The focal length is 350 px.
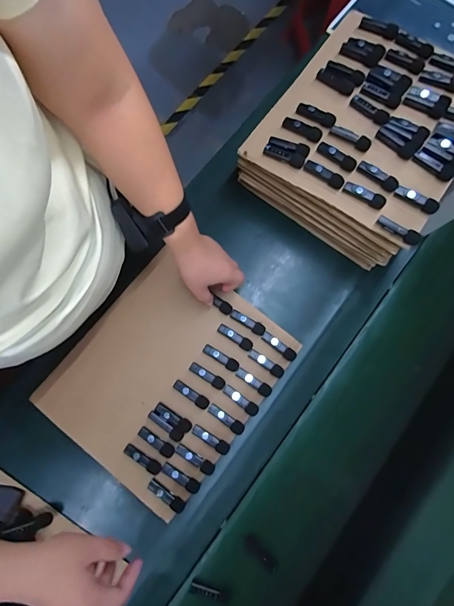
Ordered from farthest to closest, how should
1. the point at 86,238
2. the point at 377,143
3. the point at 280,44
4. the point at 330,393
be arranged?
the point at 280,44, the point at 330,393, the point at 377,143, the point at 86,238

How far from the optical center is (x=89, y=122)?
13.35 inches

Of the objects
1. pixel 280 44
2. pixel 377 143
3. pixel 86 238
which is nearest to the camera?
pixel 86 238

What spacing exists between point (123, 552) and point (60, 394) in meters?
0.27

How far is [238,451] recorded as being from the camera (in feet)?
1.86

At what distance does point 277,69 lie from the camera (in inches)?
56.62

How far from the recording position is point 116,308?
1.940ft

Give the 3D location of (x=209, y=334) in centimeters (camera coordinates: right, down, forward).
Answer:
(-3.0, 5.3, 59.2)

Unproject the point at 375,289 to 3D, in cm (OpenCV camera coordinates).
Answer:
(26.0, -2.3, 61.0)

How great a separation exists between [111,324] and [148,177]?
28.1cm

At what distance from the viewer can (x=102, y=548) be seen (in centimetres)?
37.3

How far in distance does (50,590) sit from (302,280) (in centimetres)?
53.7

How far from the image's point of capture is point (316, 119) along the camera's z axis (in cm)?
55.2

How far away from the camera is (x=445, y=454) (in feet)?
2.35

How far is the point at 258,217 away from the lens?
66.7cm

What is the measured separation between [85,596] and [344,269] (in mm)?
574

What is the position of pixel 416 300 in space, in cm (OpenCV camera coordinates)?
(34.0, -0.5, 62.7)

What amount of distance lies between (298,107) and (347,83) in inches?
3.48

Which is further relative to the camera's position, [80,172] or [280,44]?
[280,44]

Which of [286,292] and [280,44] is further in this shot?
[280,44]

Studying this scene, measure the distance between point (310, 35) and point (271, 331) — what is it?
1.41m

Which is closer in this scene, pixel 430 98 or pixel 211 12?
pixel 430 98

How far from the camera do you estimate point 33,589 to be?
0.33 metres
